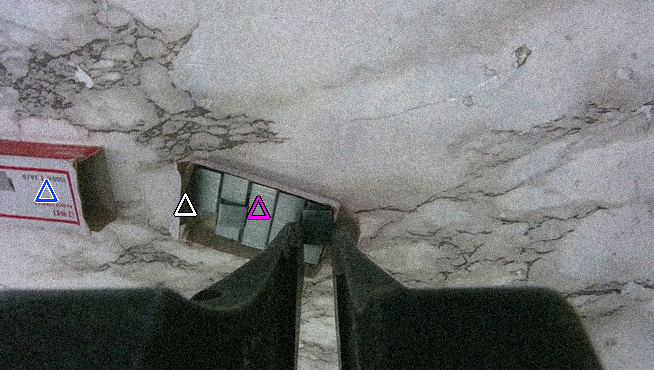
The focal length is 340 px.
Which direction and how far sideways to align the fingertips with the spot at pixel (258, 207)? Left by 28 millimetres
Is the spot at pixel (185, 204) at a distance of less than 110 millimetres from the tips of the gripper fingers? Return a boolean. True
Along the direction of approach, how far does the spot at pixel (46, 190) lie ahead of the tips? Around 14 millimetres
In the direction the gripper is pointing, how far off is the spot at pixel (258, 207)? Around 14 millimetres
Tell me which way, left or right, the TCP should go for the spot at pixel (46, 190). Left
